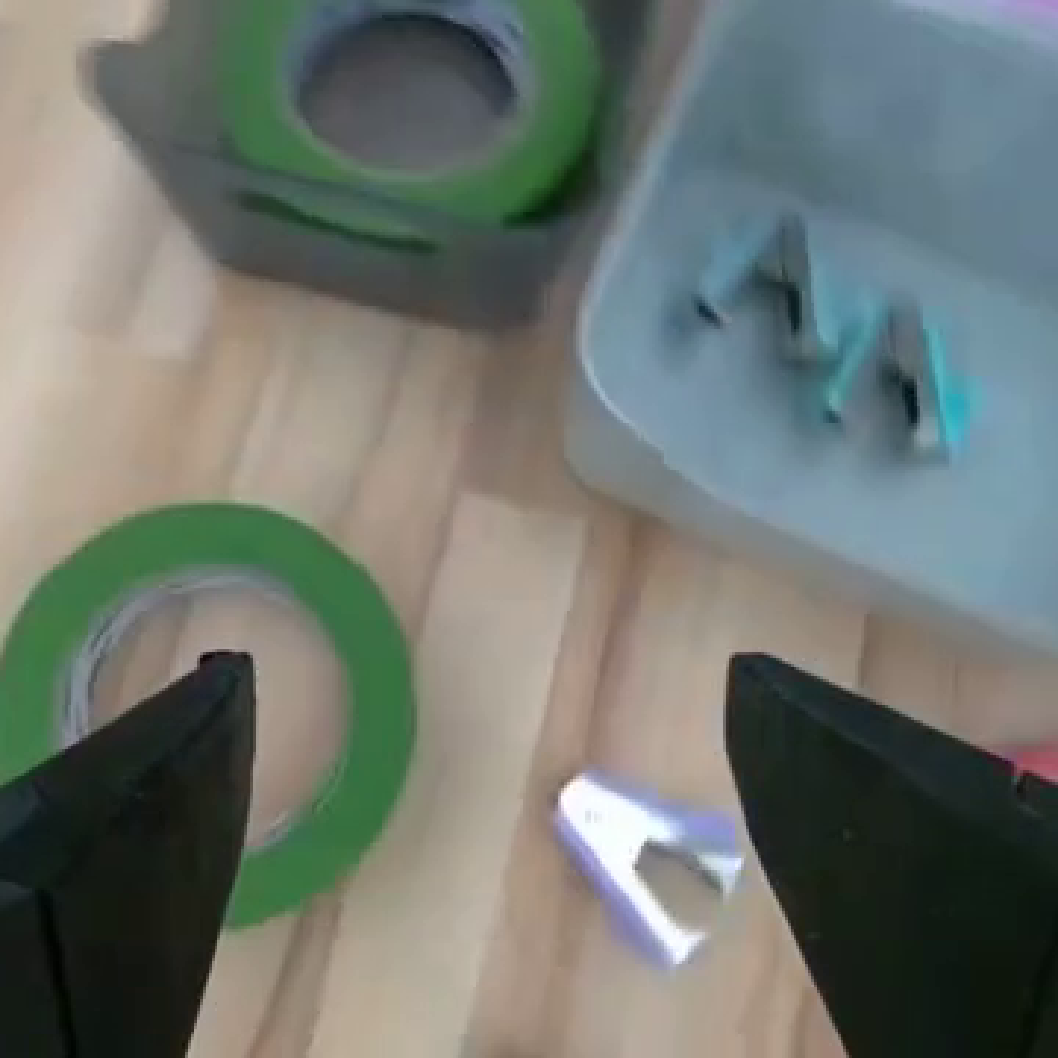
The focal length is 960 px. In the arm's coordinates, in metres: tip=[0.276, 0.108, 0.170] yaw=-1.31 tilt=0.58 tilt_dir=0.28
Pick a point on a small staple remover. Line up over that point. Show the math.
Small staple remover: pixel (609, 824)
Going straight down, the gripper lands at: (456, 744)
Error right in the image ≈ 0.043 m
Error up in the image ≈ -0.023 m
Image right, in the arm's axes = (cos(yaw), sin(yaw)) = (cos(-1.31), sin(-1.31)) = (0.258, -0.966)
Image up, in the arm's axes = (-sin(yaw), cos(yaw)) = (0.966, 0.258)
Move = error right × image right + error up × image up = 0.043 × (0.258, -0.966) + (-0.023) × (0.966, 0.258) = (-0.011, -0.047) m
New position = tip + move = (0.276, 0.108) + (-0.011, -0.047) = (0.265, 0.061) m
Distance to move = √((-0.011)² + (-0.047)²) = 0.048 m
Lined up already (within 0.02 m)? 0.048 ≥ 0.02, so no
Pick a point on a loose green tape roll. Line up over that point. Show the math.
Loose green tape roll: pixel (380, 706)
Going straight down, the gripper lands at: (456, 744)
Error right in the image ≈ -0.021 m
Error up in the image ≈ 0.009 m
Image right, in the arm's axes = (cos(yaw), sin(yaw)) = (cos(-1.31), sin(-1.31)) = (0.258, -0.966)
Image up, in the arm's axes = (-sin(yaw), cos(yaw)) = (0.966, 0.258)
Move = error right × image right + error up × image up = -0.021 × (0.258, -0.966) + 0.009 × (0.966, 0.258) = (0.003, 0.023) m
New position = tip + move = (0.276, 0.108) + (0.003, 0.023) = (0.279, 0.131) m
Distance to move = √(0.003² + 0.023²) = 0.023 m
Lined up already (within 0.02 m)? 0.023 ≥ 0.02, so no
